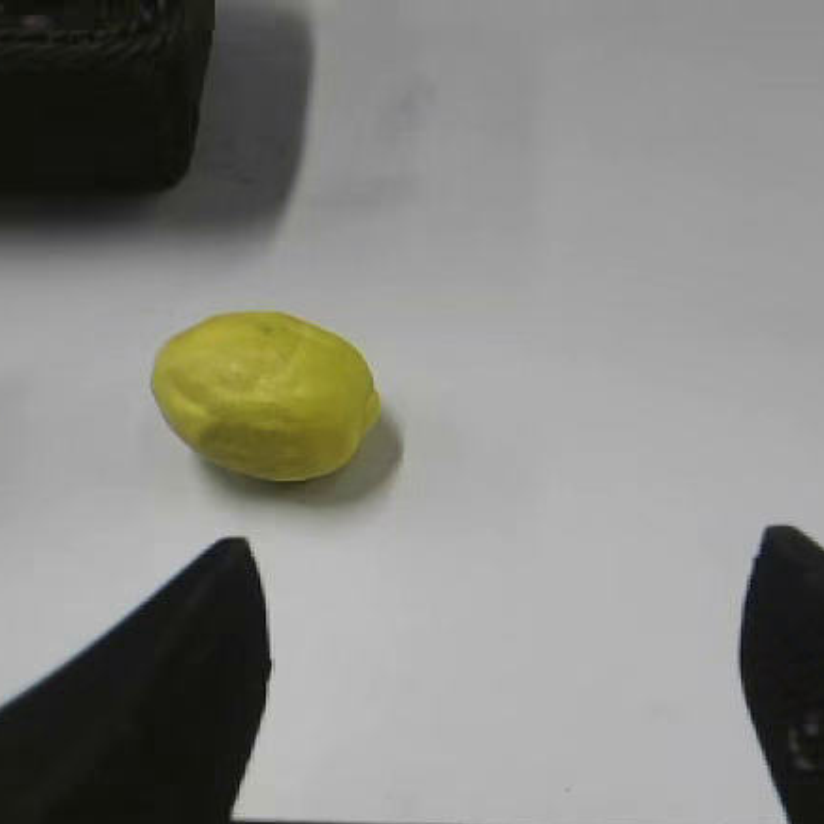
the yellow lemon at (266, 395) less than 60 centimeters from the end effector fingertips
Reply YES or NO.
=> YES.
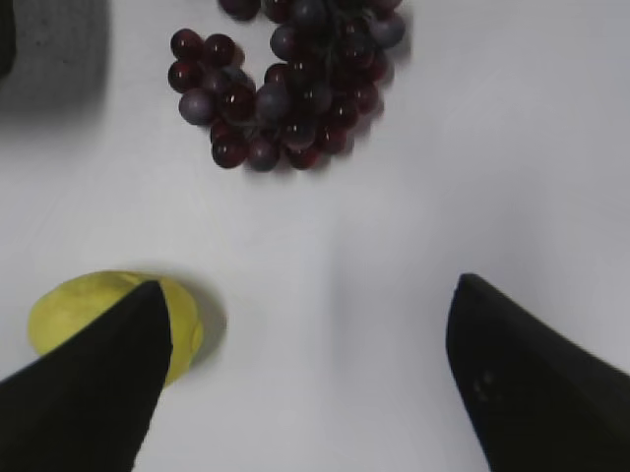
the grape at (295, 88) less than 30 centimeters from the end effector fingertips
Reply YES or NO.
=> YES.
